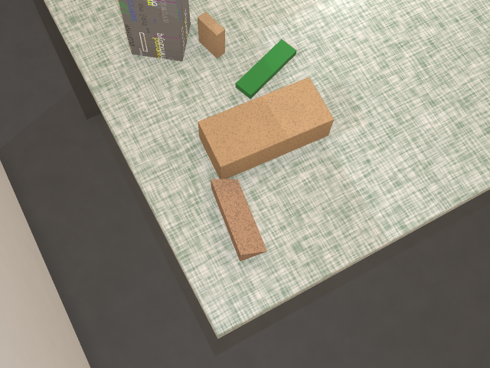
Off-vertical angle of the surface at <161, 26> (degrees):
0°
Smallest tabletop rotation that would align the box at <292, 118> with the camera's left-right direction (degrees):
25°
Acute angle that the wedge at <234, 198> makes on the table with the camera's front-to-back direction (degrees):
26°
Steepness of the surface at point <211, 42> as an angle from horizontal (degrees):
90°
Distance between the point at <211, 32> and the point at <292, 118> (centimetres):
19.6 cm
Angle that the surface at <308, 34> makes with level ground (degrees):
0°
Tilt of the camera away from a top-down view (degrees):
22°
